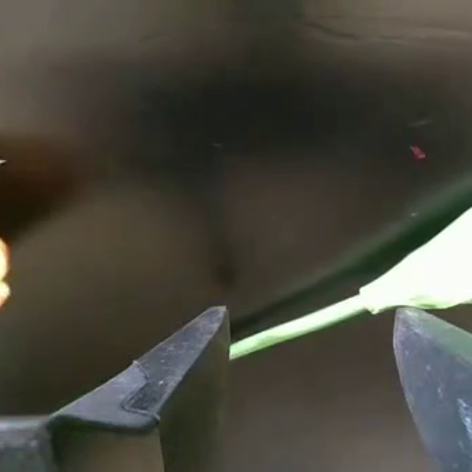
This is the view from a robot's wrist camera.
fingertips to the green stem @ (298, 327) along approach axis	0.7 inches
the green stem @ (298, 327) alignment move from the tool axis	Left 0.2 inches, then down 0.4 inches
